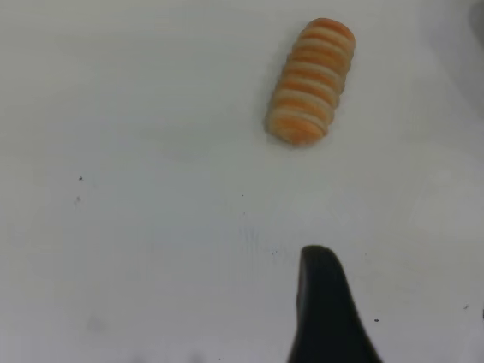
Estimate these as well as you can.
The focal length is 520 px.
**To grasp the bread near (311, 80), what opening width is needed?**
A grasp on the bread near (311, 80) requires a jaw opening of about 2.5 in.

